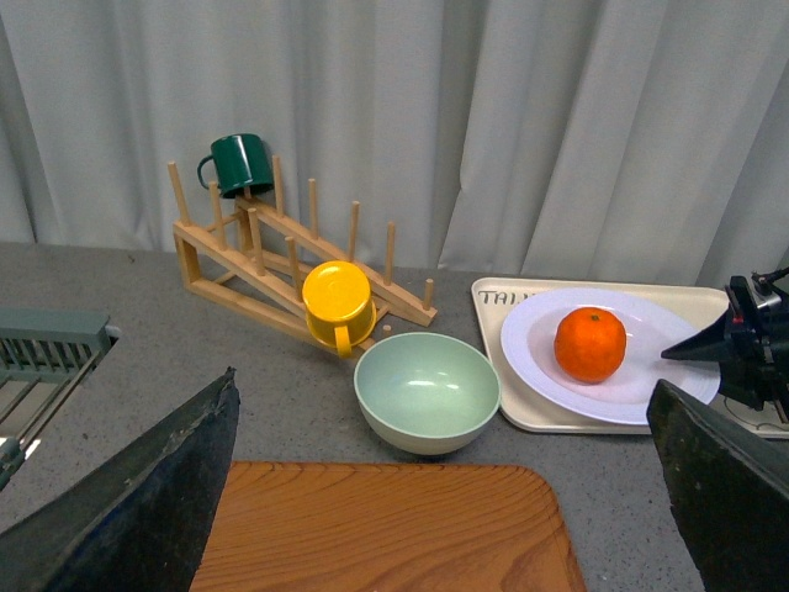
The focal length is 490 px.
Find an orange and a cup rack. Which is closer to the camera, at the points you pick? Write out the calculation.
Orange: at (589, 342), depth ≈ 50.3 cm
Cup rack: at (242, 259), depth ≈ 57.8 cm
Compare the depths: 50.3 < 57.8
Closer: orange
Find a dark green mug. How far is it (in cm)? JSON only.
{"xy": [239, 157], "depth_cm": 63.3}
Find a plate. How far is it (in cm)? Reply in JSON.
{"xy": [618, 400], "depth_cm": 52.4}
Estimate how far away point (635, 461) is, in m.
0.460
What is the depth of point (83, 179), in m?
0.678
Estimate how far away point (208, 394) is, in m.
0.089
